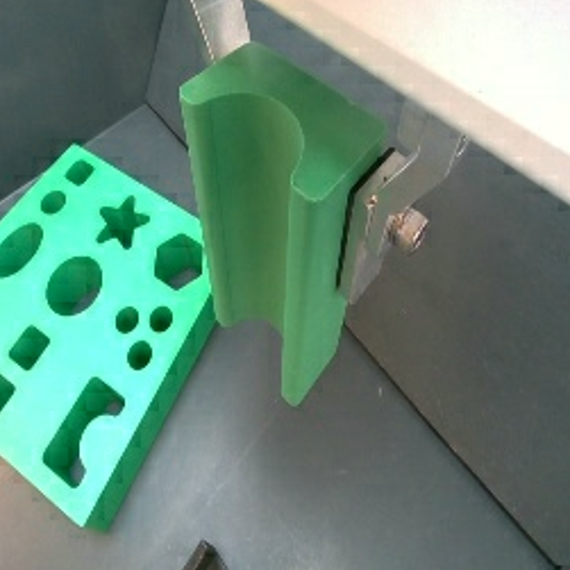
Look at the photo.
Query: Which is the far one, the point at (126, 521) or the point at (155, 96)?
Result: The point at (155, 96)
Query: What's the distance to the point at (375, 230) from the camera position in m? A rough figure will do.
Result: Approximately 0.11 m
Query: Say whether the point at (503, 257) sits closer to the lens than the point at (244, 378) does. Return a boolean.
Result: True
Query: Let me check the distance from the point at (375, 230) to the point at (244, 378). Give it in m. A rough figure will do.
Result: Approximately 0.28 m
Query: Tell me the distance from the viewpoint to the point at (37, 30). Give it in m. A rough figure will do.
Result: Approximately 0.39 m
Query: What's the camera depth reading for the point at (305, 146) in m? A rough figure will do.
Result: Approximately 0.11 m
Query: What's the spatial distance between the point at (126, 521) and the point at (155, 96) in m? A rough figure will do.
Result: Approximately 0.42 m
